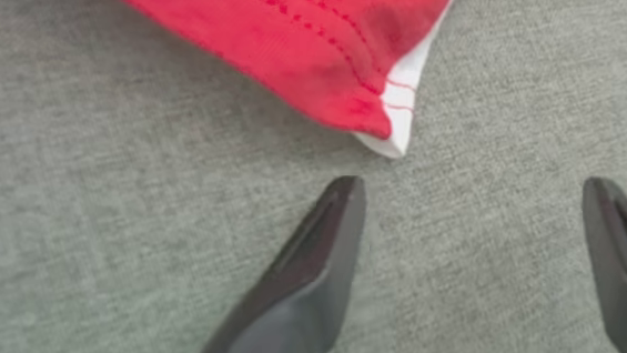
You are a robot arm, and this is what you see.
Looking at this photo, what's the depth of the surface at (112, 93), in centimetres? 10.4 cm
Looking at this photo, what's the depth of the surface at (377, 224), in centimetres? 10.4 cm
Looking at this photo, what's the depth of the surface at (242, 258), in centimetres? 9.9 cm
Looking at this photo, what's the depth of the surface at (376, 172), in centimetres? 10.8 cm
Looking at this photo, what's the depth of the surface at (127, 304), in centimetres? 9.4 cm
Looking at this photo, what's the depth of the surface at (402, 48), in centimetres? 10.6 cm
